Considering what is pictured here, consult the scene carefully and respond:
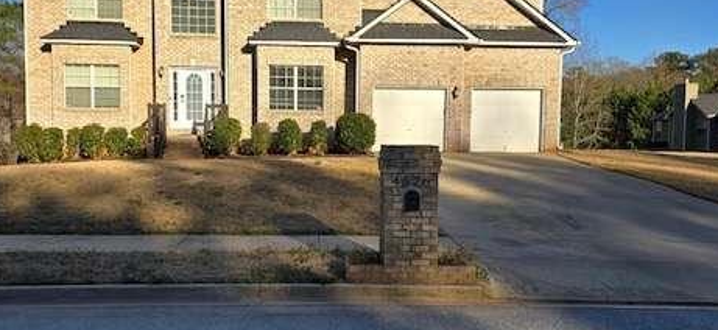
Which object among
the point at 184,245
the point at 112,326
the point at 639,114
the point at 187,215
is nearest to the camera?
the point at 112,326

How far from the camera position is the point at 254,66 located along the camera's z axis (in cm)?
2323

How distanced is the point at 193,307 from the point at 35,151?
659 inches

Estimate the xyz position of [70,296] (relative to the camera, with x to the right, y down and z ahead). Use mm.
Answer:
(-2823, 1289, 6723)

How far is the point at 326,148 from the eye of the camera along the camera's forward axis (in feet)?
71.7

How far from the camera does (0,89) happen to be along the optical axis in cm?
4088

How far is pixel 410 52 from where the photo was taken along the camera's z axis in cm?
2232

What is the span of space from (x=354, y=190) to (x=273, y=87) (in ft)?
32.9

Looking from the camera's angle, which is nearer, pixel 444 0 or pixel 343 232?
pixel 343 232

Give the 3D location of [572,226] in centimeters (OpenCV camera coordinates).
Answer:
(355, 102, 1167)

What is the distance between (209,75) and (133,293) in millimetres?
18300

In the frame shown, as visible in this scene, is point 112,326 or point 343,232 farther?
point 343,232

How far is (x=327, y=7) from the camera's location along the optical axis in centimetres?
2376

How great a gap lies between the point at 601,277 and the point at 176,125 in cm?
1858

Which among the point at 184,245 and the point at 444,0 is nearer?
the point at 184,245

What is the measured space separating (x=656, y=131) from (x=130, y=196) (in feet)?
160

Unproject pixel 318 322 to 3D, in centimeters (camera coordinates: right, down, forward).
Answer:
(-36, 140, 613)

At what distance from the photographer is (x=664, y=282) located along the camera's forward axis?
7952mm

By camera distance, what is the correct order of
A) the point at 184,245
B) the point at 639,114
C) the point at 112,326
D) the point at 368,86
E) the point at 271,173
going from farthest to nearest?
the point at 639,114
the point at 368,86
the point at 271,173
the point at 184,245
the point at 112,326

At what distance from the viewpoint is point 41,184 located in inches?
516

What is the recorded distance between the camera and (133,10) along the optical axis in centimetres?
2435

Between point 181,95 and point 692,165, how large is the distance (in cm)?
1687

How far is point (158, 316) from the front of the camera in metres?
6.26
